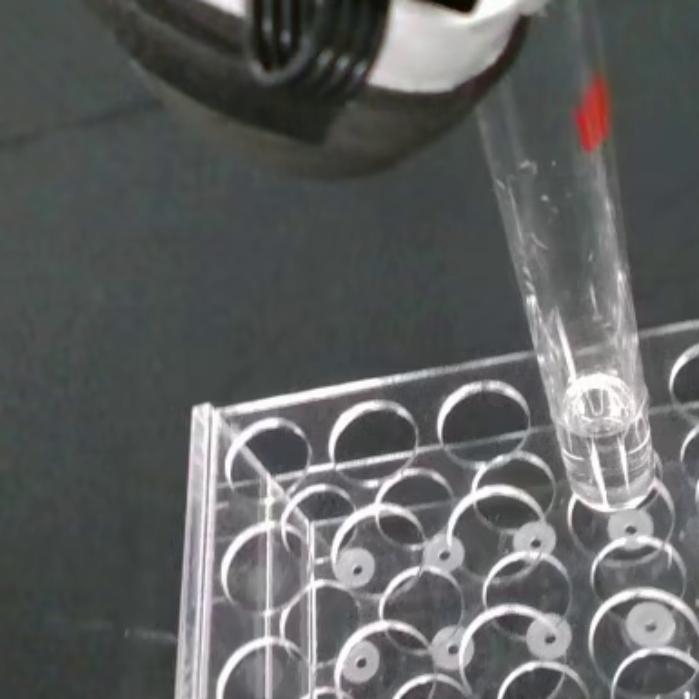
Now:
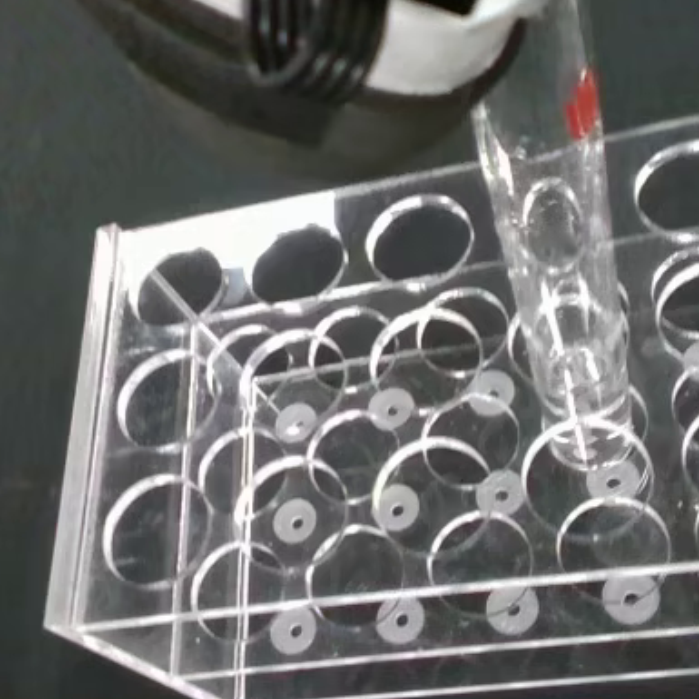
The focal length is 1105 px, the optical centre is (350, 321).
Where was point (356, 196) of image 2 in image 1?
[425, 382]
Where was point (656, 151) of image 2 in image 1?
[686, 348]
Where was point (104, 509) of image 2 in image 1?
[215, 670]
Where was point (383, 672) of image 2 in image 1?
out of view
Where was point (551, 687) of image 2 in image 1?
out of view
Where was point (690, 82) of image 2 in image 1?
[697, 250]
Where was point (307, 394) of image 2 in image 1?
[365, 540]
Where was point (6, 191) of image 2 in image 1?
[69, 340]
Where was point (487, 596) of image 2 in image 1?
out of view
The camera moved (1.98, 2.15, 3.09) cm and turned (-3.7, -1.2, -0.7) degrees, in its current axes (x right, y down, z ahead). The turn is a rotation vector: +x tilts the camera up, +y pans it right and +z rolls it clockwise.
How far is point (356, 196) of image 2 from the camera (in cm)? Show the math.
In image 1: (425, 382)
Lens distortion: small
Without the rotation = (425, 382) rotated by (3.7, 1.2, 0.7) degrees = (448, 312)
Shift in y = 312 − 196 = 116 px
Pixels from centre = 312 − 321 = -9 px
Depth = (focal length × move down − pixels from centre × move ahead) ÷ shift = (1105 × 2.15 − (-9) × 3.09) ÷ 116 = (2375.75 − (-27.81)) ÷ 116 = 2403.56 ÷ 116 = 20.7 cm
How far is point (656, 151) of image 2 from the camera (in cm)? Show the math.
In image 1: (686, 348)
Lens distortion: small
Without the rotation = (686, 348) rotated by (3.7, 1.2, 0.7) degrees = (712, 281)
Shift in y = 281 − 151 = 130 px
Pixels from centre = 281 − 321 = -40 px
Depth = (focal length × move down − pixels from centre × move ahead) ÷ shift = (1105 × 2.15 − (-40) × 3.09) ÷ 130 = (2375.75 − (-123.6)) ÷ 130 = 2499.35 ÷ 130 = 19.2 cm
